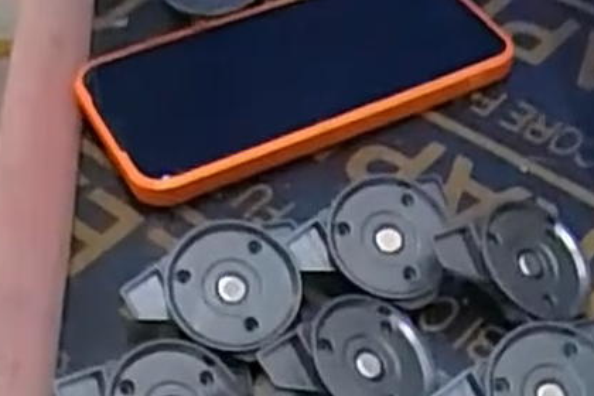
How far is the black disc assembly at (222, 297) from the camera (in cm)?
34.0
